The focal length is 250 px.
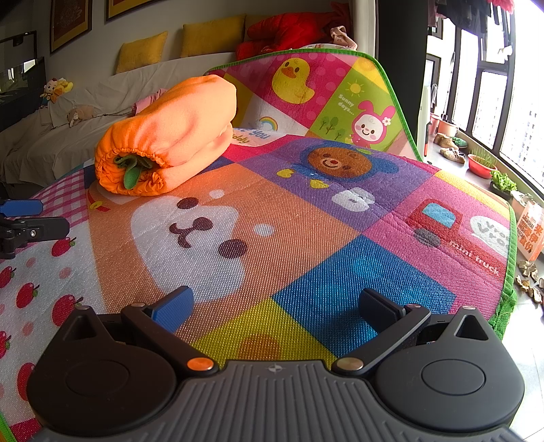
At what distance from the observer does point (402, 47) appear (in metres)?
0.782

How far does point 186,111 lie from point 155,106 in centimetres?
4.1

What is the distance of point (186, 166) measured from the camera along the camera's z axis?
0.877 ft

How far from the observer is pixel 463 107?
2.381 metres

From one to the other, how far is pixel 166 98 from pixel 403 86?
107.9 cm

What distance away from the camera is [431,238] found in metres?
0.203

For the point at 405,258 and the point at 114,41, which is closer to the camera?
the point at 405,258

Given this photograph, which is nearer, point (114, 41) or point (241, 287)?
point (241, 287)

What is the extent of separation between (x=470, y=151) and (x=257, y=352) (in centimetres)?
317.2

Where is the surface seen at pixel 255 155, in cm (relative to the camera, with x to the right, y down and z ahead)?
(-2.9, -10.4, 34.3)

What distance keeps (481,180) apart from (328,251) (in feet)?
7.871

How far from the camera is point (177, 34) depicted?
3.856 ft

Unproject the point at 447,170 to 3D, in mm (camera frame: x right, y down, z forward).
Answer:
(1501, -526, 1805)

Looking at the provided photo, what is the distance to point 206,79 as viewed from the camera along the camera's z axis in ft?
1.030

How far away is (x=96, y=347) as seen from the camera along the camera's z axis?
0.053m

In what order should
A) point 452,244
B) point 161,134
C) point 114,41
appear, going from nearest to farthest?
1. point 452,244
2. point 161,134
3. point 114,41

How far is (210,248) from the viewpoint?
192mm

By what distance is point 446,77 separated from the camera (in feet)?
8.086

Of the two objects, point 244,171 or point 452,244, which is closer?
point 452,244

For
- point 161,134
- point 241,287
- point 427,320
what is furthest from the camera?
point 161,134

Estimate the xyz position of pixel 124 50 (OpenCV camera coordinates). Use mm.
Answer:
(-1071, -1272, 1213)

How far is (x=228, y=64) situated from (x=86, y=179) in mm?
624

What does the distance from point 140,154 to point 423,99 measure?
4.813ft
